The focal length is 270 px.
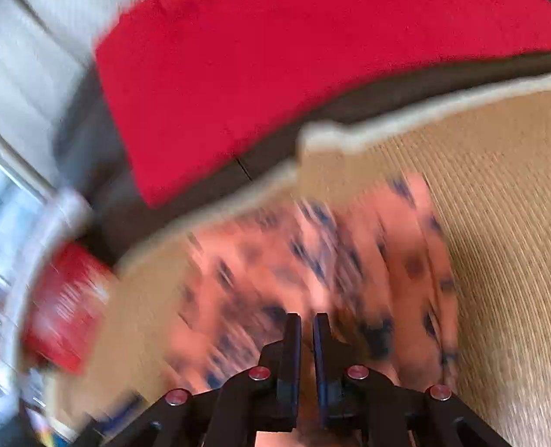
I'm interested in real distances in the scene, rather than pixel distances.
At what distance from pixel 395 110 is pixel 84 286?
2.557 feet

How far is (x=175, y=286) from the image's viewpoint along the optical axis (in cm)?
35.6

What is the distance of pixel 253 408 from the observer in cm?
6.1

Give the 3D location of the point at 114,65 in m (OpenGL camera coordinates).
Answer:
(-0.366, 0.360, -0.441)

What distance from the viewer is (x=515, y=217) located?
144mm

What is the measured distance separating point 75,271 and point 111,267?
0.122 meters

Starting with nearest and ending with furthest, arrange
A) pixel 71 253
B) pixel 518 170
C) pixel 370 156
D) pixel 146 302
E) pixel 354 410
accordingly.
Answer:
pixel 354 410, pixel 518 170, pixel 370 156, pixel 146 302, pixel 71 253

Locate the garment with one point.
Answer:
(318, 264)

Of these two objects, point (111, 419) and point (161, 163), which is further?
point (161, 163)

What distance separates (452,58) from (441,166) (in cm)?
20.8

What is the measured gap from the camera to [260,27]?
339 millimetres

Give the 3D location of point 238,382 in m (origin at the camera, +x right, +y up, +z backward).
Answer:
(-0.012, -0.046, -0.068)

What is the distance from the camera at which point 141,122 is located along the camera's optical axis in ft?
1.525

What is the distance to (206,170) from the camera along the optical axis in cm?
46.7

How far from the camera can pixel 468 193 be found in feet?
0.607

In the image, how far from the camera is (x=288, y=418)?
5.8 cm

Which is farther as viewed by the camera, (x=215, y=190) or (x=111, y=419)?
(x=215, y=190)

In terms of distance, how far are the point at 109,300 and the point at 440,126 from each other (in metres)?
0.683
